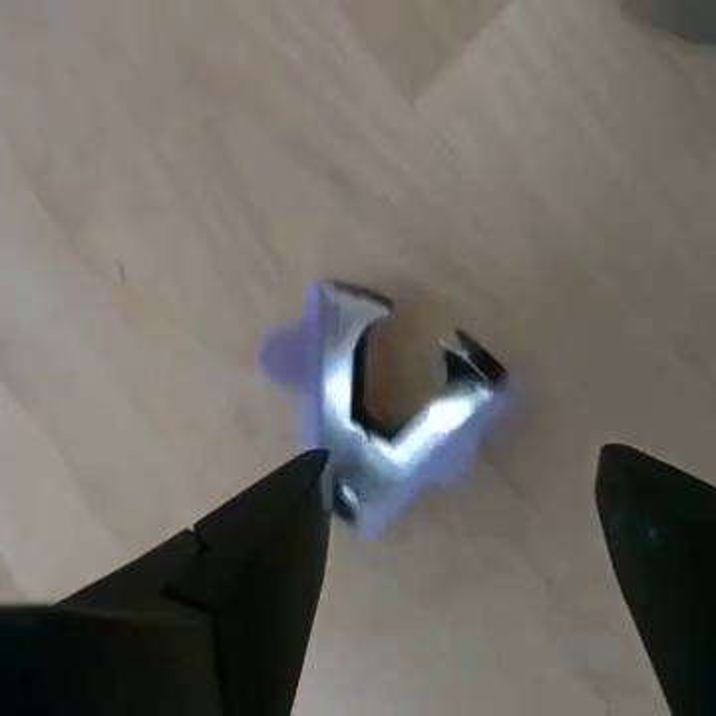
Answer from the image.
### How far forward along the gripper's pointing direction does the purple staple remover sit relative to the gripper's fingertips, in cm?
approx. 2.2 centimetres

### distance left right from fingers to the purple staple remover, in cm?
1.3 centimetres to the left

